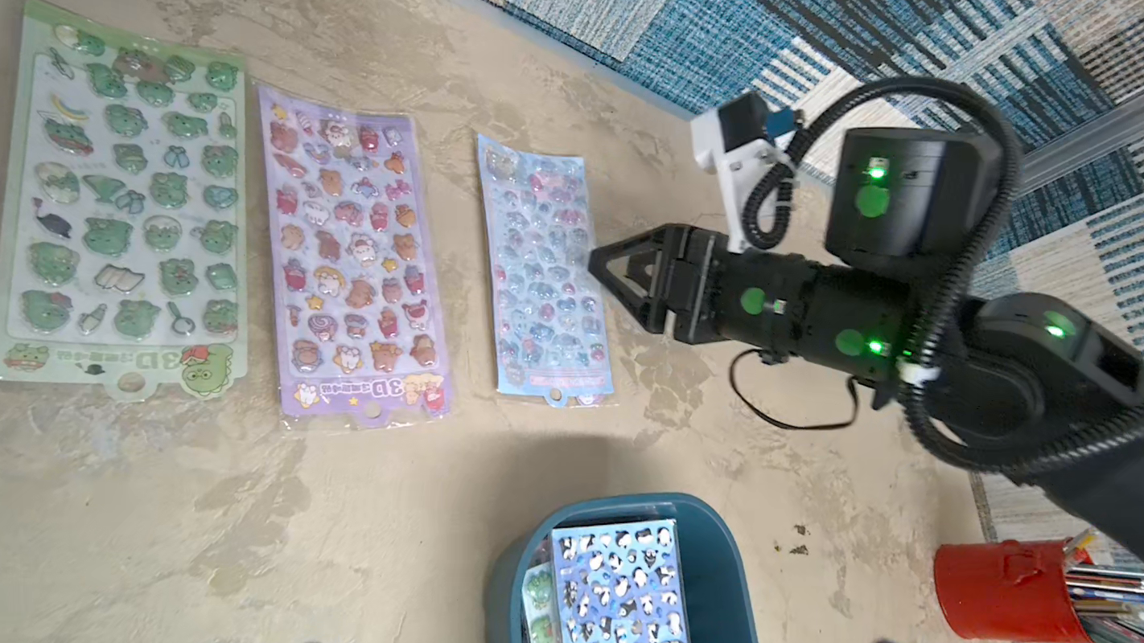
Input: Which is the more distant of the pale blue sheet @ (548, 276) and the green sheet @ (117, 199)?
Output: The pale blue sheet is the farther one.
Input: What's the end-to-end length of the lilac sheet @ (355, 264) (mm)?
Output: Looks like 197 mm.
